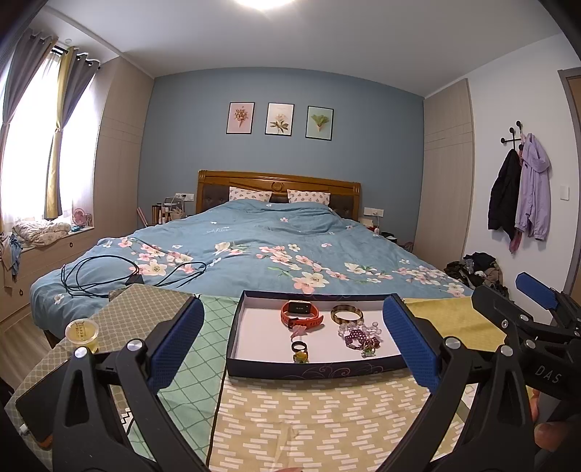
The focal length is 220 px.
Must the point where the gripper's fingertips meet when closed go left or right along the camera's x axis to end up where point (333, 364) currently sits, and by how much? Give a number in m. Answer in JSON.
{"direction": "right", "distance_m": 0.048}

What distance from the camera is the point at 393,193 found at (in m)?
2.474

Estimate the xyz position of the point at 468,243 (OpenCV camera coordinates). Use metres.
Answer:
(1.639, 0.084, 1.610)

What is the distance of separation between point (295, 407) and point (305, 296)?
231 millimetres

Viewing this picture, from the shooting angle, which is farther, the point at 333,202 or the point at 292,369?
the point at 333,202

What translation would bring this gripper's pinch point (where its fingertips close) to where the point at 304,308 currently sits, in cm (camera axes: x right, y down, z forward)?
(2.0, 9.8, 25.8)

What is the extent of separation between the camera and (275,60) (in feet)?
6.517

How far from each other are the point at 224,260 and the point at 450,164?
7.823 ft

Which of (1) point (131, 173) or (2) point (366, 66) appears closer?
(2) point (366, 66)

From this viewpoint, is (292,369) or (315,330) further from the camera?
(315,330)

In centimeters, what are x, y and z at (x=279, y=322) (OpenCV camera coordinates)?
(-2.3, 14.9, 35.5)

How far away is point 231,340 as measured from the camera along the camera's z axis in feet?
0.844

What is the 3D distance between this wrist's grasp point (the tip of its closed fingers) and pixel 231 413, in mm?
166

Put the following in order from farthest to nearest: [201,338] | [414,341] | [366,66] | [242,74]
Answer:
[242,74]
[366,66]
[201,338]
[414,341]

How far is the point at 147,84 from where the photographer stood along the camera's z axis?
196.7cm

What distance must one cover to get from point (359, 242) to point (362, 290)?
2.560 feet

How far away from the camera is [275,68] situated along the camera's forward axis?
2143 millimetres

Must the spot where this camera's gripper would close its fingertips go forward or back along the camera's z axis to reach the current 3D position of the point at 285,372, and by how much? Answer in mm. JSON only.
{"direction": "forward", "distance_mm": 96}

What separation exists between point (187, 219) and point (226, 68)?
2.025m

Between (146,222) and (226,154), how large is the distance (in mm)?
1342

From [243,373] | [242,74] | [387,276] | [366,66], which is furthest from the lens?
[242,74]

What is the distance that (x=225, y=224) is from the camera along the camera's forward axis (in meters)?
1.404

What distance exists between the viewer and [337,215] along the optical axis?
7.233ft

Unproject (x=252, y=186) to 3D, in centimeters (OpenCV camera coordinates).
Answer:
(-42.9, -50.6, 231.5)

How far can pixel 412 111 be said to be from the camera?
2272 mm

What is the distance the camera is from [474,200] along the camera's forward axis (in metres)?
1.559

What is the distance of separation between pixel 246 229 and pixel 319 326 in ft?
3.037
